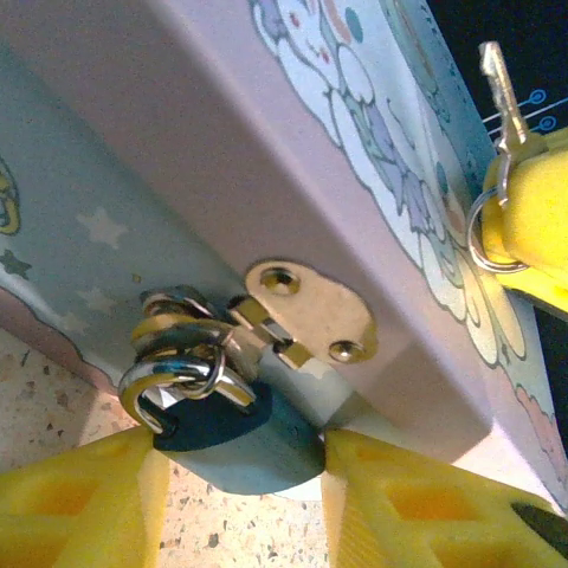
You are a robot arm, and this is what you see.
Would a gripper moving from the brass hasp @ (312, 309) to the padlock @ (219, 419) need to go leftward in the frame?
yes
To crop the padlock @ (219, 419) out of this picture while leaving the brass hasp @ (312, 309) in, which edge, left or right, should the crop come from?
left
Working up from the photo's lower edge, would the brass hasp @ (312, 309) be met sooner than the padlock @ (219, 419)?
no
